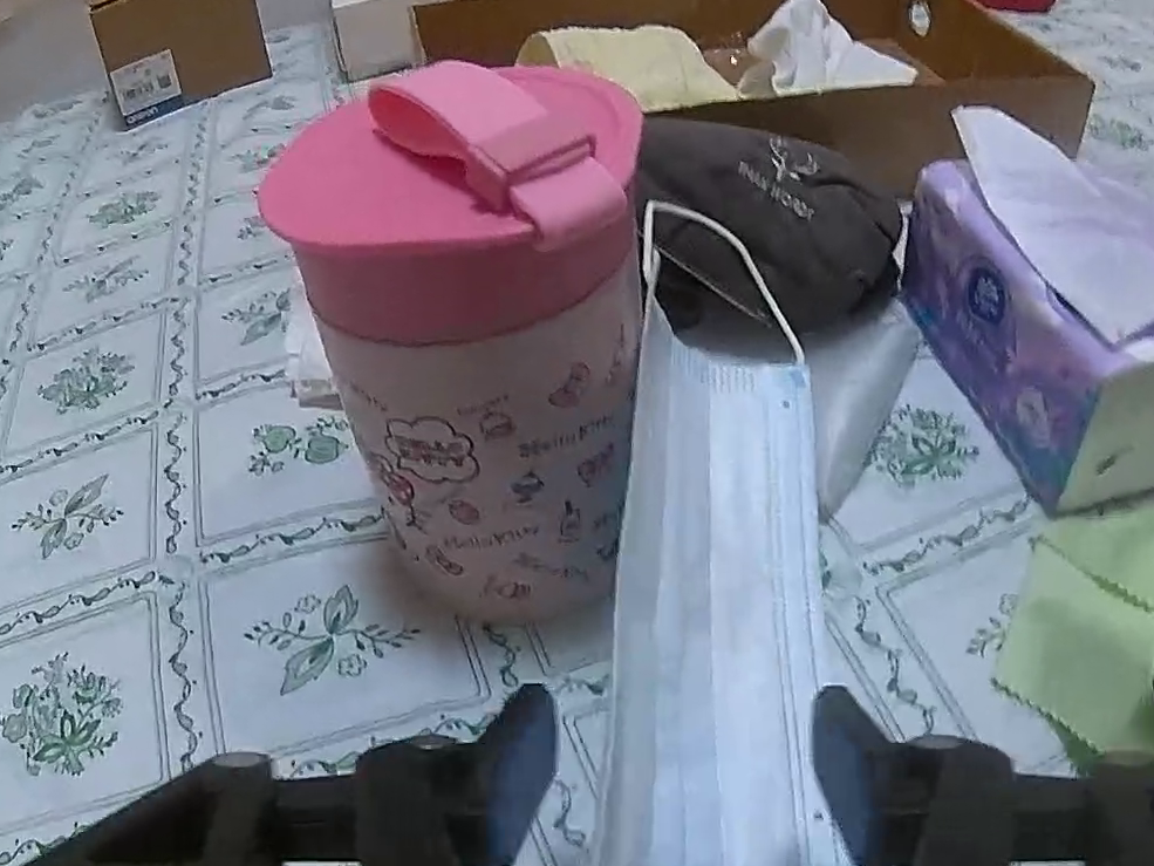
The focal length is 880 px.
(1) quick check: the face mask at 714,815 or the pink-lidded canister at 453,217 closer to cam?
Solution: the pink-lidded canister
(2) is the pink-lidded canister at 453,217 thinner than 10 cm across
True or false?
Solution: true
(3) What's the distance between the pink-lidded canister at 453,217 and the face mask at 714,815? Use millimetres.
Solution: 153 mm
